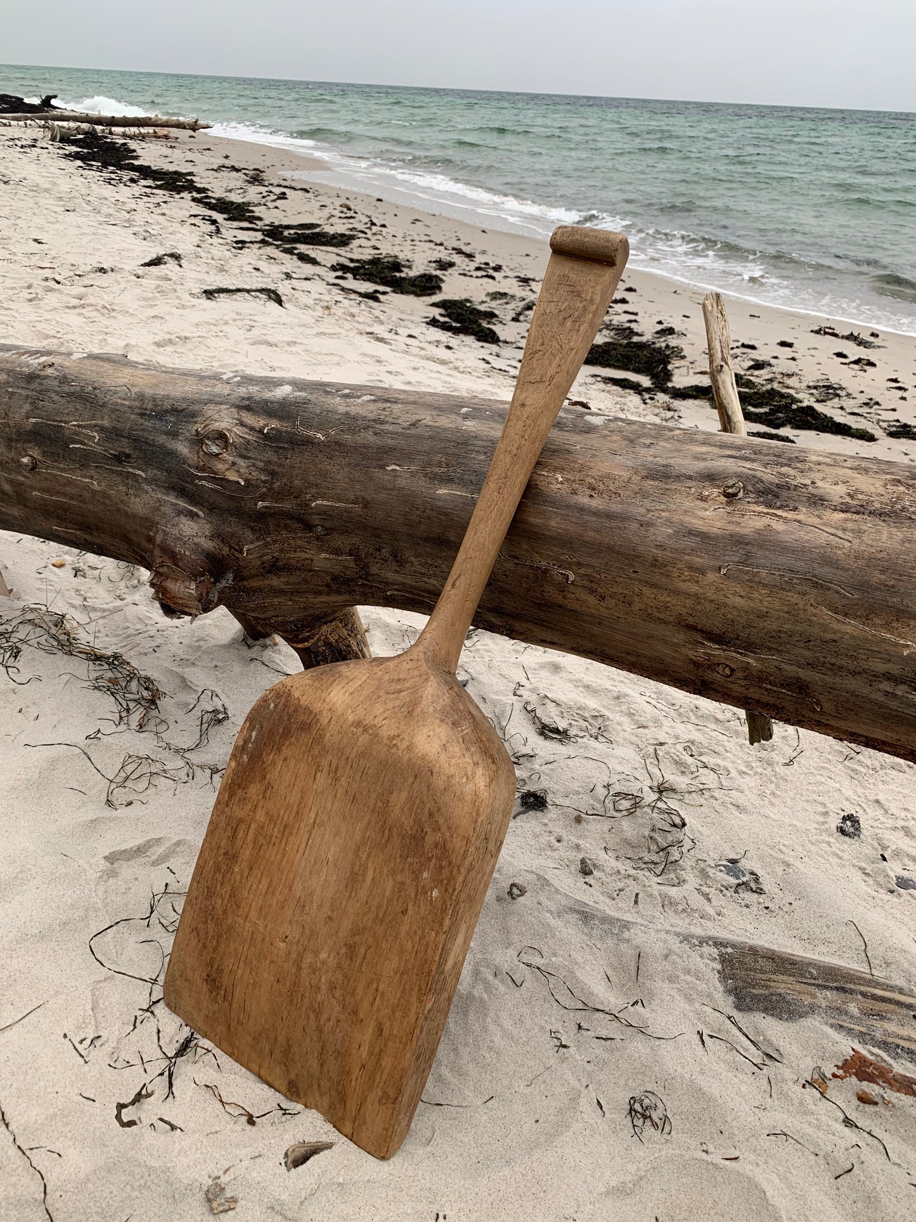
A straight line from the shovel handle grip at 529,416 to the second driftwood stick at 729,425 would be 49.3 centimetres long.
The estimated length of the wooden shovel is 83.6 centimetres.
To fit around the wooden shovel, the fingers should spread 25.9 centimetres.
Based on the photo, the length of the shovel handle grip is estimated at 46.8 centimetres.
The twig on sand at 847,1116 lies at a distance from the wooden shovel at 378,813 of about 55.6 centimetres.
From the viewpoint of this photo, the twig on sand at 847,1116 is 101.1 centimetres away.
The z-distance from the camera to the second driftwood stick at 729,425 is 143.2 centimetres.
